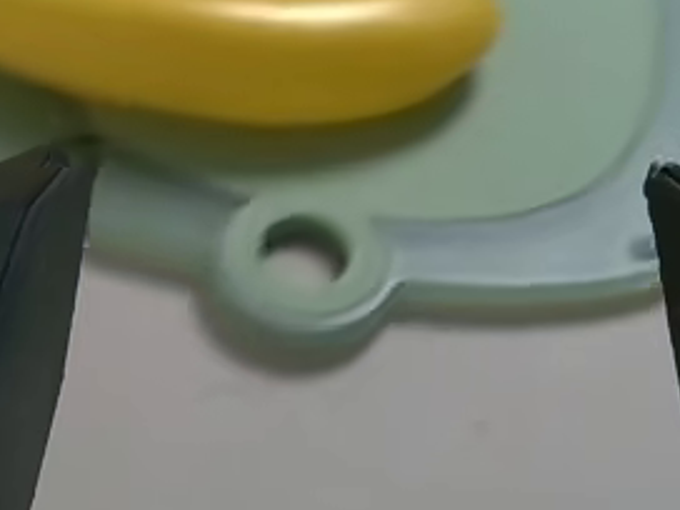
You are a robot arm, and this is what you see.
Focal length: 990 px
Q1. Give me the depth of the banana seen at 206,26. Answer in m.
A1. about 0.204 m

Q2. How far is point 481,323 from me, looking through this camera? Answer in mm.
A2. about 208 mm

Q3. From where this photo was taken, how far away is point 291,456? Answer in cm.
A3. about 19.1 cm

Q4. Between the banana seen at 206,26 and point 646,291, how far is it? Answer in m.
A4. about 0.109 m

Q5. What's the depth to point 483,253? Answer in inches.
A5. about 8.3 in

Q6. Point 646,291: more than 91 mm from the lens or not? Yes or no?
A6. yes

